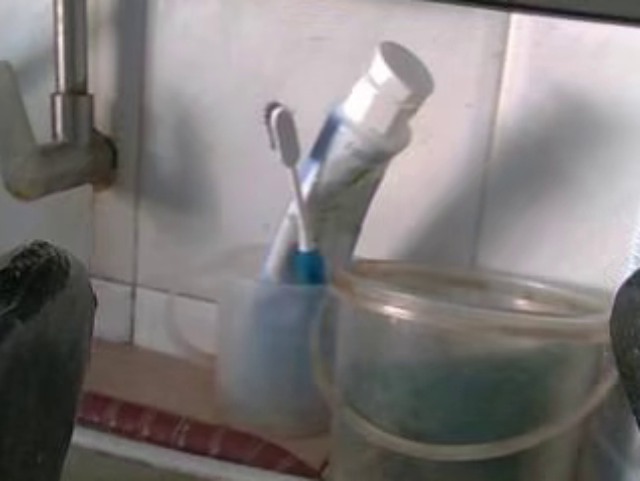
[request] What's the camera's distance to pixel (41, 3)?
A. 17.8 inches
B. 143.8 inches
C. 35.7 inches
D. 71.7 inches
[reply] A
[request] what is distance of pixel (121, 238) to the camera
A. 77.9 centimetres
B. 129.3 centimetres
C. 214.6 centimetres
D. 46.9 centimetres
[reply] D
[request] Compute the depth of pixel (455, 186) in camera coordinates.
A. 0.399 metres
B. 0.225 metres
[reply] A
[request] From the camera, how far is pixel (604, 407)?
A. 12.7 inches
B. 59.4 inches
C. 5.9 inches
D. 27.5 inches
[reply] A
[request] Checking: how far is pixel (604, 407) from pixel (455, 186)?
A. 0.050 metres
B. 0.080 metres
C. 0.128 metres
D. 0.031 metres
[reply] C
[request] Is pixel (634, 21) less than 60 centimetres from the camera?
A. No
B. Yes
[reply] B
